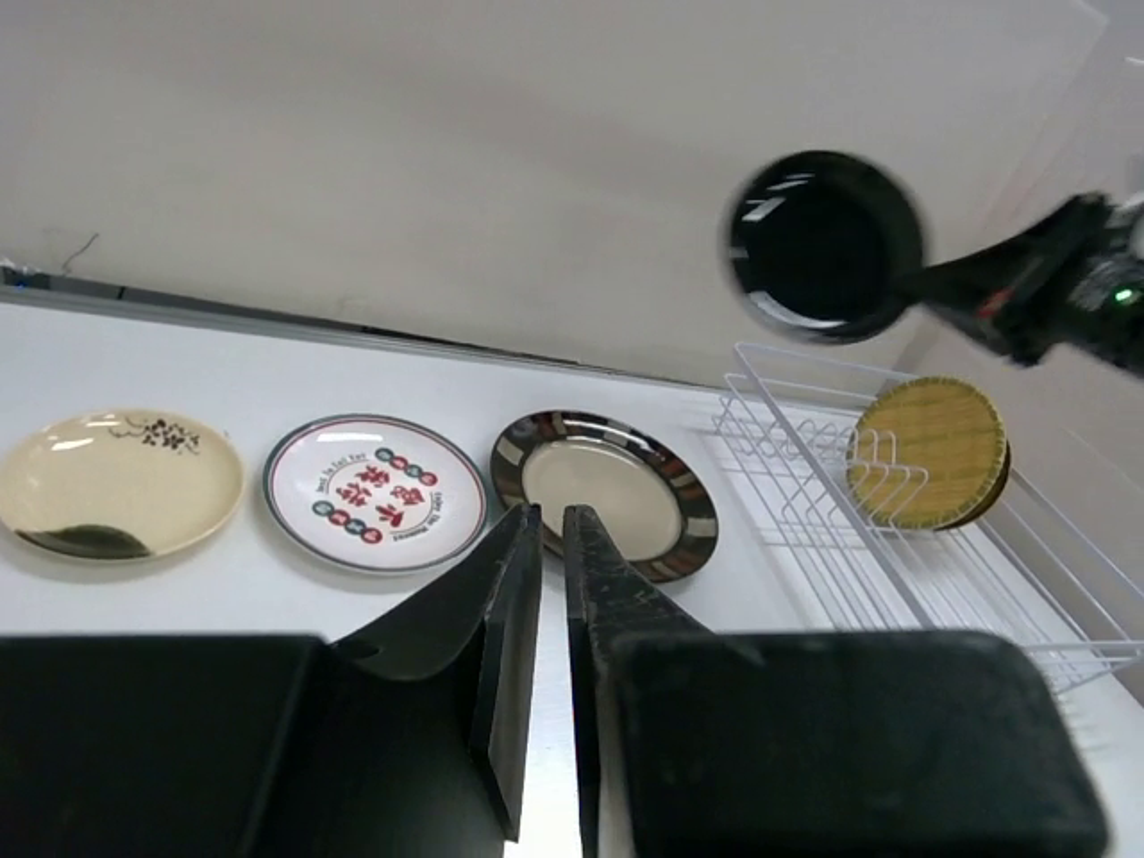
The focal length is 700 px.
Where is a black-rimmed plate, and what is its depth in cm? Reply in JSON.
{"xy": [558, 460], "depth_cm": 67.9}
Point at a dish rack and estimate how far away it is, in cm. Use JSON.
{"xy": [871, 576], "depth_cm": 72.3}
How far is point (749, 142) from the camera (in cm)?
75.5
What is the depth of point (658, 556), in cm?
61.5
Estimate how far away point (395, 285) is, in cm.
74.7
